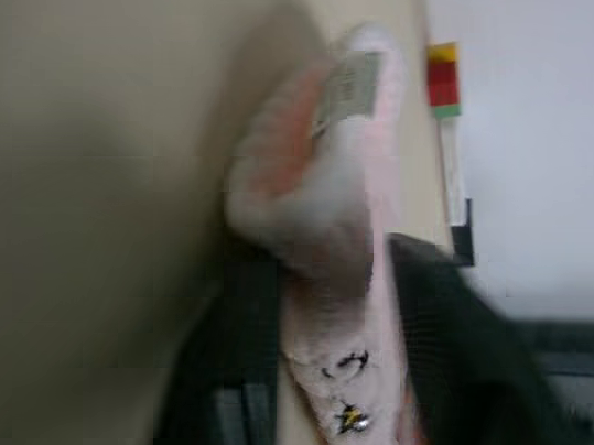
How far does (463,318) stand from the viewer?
6.6 cm

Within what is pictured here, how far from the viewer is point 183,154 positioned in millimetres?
77

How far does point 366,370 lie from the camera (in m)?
0.108

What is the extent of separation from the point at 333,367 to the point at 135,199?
60mm

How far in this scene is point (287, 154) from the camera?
87mm

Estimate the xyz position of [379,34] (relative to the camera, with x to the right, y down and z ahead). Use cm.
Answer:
(2.6, -5.9, 13.4)

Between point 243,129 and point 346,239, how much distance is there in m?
0.034

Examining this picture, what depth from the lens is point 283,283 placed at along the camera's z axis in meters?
0.076

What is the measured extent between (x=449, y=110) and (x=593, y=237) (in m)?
0.577

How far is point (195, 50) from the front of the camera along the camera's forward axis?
0.082 m

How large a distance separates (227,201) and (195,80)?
2.4 cm

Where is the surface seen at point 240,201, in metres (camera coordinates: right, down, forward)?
(-0.010, -0.004, 0.081)

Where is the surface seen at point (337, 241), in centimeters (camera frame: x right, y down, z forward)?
(0.7, 0.3, 7.8)

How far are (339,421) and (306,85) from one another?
0.287 ft

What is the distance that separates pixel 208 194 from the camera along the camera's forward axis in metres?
0.081

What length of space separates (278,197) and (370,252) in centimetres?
2.1

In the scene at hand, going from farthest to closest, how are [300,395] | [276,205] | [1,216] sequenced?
[300,395] > [276,205] > [1,216]

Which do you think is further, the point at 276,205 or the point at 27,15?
the point at 276,205

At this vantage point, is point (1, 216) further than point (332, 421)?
No

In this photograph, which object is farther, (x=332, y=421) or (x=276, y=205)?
(x=332, y=421)

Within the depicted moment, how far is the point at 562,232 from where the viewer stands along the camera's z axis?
0.937 meters

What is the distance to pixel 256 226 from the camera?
7.8cm

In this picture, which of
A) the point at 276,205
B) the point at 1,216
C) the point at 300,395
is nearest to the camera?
the point at 1,216
